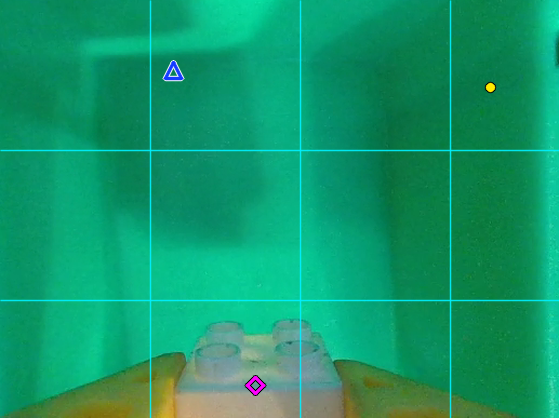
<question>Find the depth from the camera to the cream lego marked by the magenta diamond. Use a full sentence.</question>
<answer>The distance from the camera to the cream lego marked by the magenta diamond is 75 mm.</answer>
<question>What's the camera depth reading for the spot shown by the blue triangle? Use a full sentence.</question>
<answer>From the lens, the spot shown by the blue triangle is about 146 mm away.</answer>
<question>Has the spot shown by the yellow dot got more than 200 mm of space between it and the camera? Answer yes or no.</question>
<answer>no</answer>
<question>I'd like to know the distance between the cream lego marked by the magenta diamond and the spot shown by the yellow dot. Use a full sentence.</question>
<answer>The Euclidean distance from the cream lego marked by the magenta diamond to the spot shown by the yellow dot measures 82 mm.</answer>
